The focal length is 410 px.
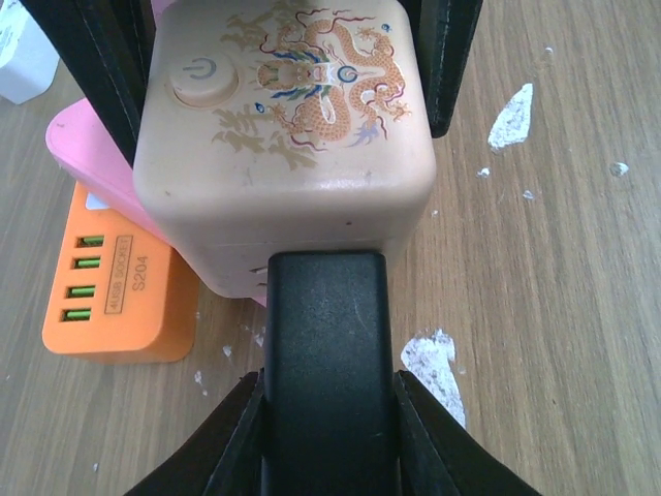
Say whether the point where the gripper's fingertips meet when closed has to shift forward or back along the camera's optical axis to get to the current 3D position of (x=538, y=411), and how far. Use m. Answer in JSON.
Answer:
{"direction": "forward", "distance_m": 0.023}

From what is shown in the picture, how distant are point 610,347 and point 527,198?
0.053 m

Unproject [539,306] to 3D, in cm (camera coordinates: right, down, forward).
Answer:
(6.6, 1.7, 12.7)

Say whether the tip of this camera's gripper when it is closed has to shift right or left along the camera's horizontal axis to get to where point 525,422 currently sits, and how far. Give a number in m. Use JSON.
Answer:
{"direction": "right", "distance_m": 0.057}

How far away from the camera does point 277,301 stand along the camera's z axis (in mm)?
83

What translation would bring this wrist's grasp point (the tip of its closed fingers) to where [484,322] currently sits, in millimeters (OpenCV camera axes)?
(50, -11, 37)

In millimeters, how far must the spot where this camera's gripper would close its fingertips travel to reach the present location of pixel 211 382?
92

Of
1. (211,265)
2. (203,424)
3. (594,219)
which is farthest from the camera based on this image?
(594,219)

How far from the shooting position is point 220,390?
0.545 ft

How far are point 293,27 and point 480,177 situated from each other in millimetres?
95

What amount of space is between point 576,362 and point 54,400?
0.773 feet

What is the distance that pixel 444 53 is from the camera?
79 millimetres

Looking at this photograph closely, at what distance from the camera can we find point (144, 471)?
0.169 m

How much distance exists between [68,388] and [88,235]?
0.293 feet

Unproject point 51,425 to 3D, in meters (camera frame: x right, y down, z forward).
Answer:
(-0.139, 0.087, 0.201)

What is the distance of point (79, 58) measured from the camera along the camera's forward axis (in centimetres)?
7.3

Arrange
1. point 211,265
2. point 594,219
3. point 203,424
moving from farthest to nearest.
point 594,219, point 211,265, point 203,424

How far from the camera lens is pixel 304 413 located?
0.247 ft

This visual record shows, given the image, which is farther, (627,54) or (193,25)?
(627,54)

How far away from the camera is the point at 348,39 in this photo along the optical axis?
0.080 metres

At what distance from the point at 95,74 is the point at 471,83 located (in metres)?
0.139

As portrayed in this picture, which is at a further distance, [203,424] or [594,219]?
[594,219]

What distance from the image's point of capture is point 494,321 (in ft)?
0.430

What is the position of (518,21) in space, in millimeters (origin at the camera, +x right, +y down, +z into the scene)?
(78, -94, 164)

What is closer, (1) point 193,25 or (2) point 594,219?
(1) point 193,25

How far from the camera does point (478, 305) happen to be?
0.442ft

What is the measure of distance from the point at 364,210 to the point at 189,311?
0.425 feet
